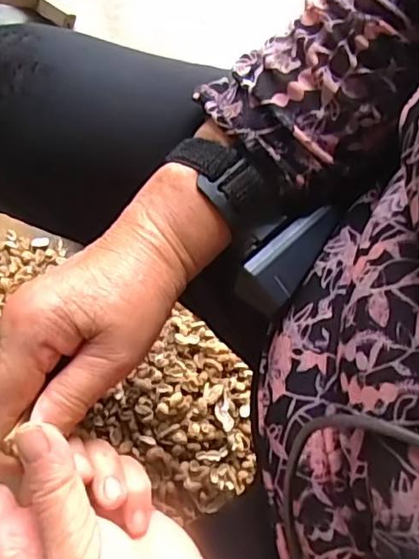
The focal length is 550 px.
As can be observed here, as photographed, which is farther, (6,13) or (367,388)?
(6,13)

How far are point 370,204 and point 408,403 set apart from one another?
0.433 feet

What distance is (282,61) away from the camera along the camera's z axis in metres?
0.287

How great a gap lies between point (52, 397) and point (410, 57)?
0.807 ft

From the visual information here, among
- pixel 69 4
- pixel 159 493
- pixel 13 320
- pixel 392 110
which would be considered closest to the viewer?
pixel 13 320

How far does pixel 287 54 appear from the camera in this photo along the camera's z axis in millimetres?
287

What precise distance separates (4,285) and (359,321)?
649 millimetres

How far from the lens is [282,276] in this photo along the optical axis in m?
0.302

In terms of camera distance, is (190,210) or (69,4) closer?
(190,210)

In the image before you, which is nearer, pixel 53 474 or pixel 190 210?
pixel 53 474

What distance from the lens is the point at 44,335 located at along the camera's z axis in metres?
0.258

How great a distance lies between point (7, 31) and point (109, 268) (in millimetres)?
183

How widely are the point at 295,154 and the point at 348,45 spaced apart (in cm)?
6.2

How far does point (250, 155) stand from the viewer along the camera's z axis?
282mm

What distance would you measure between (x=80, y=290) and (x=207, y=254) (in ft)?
0.230

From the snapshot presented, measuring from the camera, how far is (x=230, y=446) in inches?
27.78

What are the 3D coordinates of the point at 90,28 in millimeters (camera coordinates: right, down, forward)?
(-225, -474, 980)

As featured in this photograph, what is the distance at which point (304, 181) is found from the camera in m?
0.295

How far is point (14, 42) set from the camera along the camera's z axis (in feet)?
1.088

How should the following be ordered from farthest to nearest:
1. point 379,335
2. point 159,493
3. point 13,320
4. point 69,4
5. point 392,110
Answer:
point 69,4
point 159,493
point 392,110
point 13,320
point 379,335

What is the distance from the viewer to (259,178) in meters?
0.285

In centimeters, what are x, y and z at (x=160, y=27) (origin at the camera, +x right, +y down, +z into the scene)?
(-9.7, -49.7, 102.7)

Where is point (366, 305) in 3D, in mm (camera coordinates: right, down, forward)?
(67, 9, 240)
